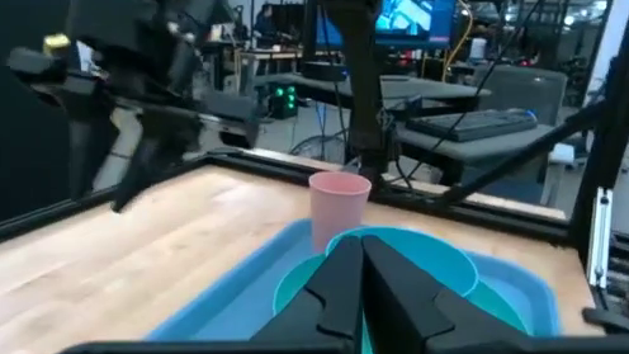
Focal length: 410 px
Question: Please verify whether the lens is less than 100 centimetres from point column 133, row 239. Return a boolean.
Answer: True

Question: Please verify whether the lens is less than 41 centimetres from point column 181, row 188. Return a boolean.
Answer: False

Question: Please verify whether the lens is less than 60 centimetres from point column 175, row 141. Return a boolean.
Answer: True

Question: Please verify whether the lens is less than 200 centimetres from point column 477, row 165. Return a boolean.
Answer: True

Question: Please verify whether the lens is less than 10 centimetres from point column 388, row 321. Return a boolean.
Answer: True

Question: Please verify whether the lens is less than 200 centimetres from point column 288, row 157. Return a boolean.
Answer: True

